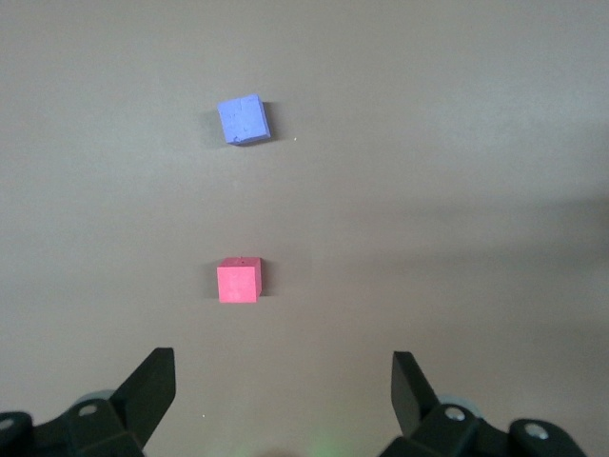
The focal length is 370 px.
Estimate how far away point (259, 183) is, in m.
0.612
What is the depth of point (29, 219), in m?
0.625
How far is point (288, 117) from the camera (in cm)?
59.4
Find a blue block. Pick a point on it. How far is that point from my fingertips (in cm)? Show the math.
Where the fingertips would meet: pixel (284, 372), depth ≈ 16.4 cm
Blue block: pixel (242, 114), depth ≈ 53.9 cm
Forward = object depth - fingertip depth = 53.9 - 16.4 = 37.5 cm
Right of the fingertips ≈ -8.5 cm
Down from the fingertips ≈ -23.5 cm
Straight-line distance = √(forward² + right² + down²) = √(37.5² + (-8.5)² + (-23.5)²) = 45.1 cm
